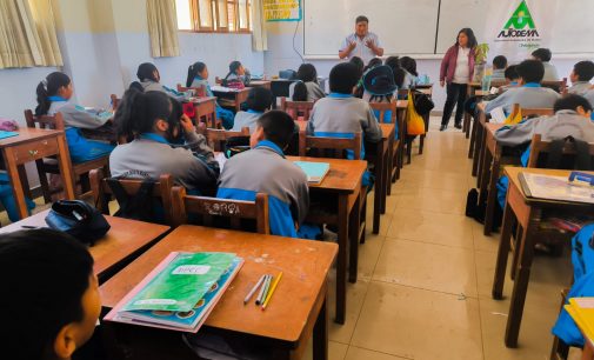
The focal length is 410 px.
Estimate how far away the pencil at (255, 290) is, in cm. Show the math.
Edge pixels: (266, 274), (244, 303)
Real size across the line of sight ≈ 9.1 cm
Size in the image = √((266 - 244)² + (303 - 274)²) = 36 px
Distance from the camera = focal length × real size / size in the image = 410 × 9.1 / 36 = 103.6 cm
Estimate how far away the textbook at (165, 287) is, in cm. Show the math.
Edge pixels: (104, 319), (243, 259)
Real size across the line of sight ≈ 36.8 cm
Size in the image = √((243 - 104)² + (319 - 259)²) = 151 px
Distance from the camera = focal length × real size / size in the image = 410 × 36.8 / 151 = 99.9 cm
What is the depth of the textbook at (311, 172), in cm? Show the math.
Edge pixels: (294, 163), (329, 165)
Real size across the line of sight ≈ 16.7 cm
Size in the image = √((329 - 294)² + (165 - 163)²) = 35 px
Distance from the camera = focal length × real size / size in the image = 410 × 16.7 / 35 = 195.6 cm
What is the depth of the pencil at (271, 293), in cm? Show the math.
Edge pixels: (279, 272), (261, 310)
Real size across the line of sight ≈ 10.5 cm
Size in the image = √((279 - 261)² + (310 - 272)²) = 42 px
Distance from the camera = focal length × real size / size in the image = 410 × 10.5 / 42 = 102.5 cm
